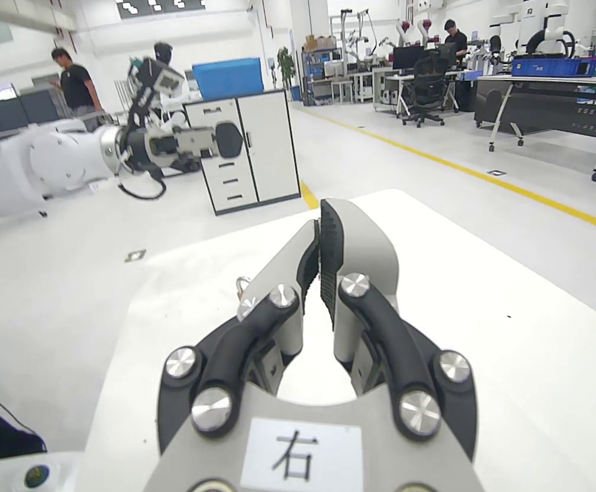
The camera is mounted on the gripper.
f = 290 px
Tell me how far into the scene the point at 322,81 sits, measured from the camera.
5.99 m
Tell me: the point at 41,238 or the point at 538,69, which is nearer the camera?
The point at 538,69
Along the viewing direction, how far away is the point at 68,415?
1.12 m
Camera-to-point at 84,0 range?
5.15 m
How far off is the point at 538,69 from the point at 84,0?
8.20 m
